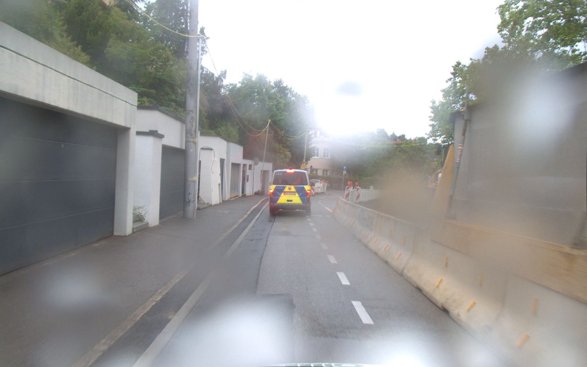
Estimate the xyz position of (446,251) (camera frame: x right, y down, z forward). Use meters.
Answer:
(2.03, 0.93, 6.77)

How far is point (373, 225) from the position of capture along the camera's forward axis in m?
12.4

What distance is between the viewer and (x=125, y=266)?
784 centimetres

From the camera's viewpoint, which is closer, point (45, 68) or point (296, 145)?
point (45, 68)

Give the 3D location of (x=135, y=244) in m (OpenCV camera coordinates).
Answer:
(-3.29, 1.23, 9.97)

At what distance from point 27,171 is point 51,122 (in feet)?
3.46

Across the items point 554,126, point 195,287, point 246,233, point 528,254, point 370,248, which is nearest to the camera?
point 528,254

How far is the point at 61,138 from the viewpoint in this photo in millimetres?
8173

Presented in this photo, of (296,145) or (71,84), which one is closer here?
(71,84)

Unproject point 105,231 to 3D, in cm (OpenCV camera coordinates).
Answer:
(-408, 103, 1043)

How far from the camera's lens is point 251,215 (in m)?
20.2

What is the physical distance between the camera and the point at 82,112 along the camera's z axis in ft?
27.0

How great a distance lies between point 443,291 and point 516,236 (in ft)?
6.06

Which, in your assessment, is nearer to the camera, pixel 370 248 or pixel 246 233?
pixel 370 248

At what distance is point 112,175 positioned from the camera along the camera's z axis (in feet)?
35.2

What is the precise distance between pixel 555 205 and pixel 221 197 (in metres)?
23.6

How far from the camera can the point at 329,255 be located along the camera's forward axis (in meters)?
10.0

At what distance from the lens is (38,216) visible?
760 cm

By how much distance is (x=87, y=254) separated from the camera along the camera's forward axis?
844cm

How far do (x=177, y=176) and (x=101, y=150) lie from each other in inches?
295

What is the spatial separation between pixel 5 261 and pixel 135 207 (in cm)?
565

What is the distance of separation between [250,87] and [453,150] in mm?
42552

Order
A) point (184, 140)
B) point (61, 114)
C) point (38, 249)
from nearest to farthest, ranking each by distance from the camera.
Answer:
point (38, 249)
point (61, 114)
point (184, 140)
